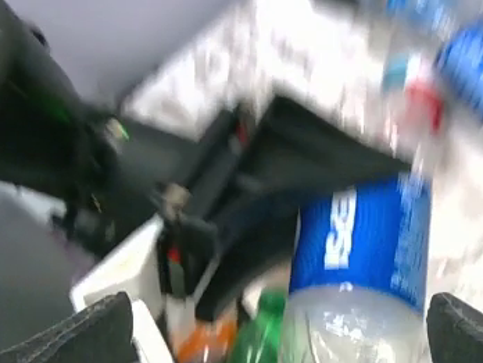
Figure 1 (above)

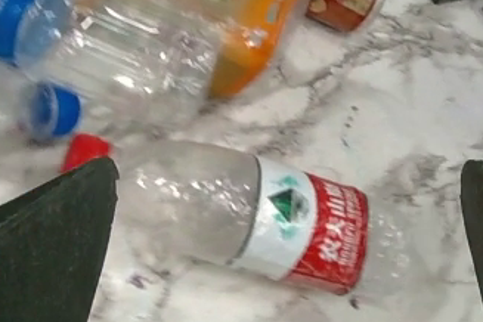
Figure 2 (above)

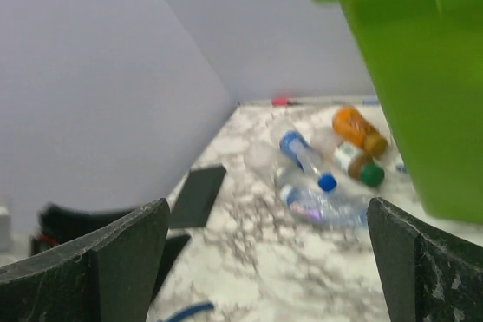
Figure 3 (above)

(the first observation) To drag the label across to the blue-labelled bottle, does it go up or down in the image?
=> down
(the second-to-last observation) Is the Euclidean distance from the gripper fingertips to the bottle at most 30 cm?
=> yes
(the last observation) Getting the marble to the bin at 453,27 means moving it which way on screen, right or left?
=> right
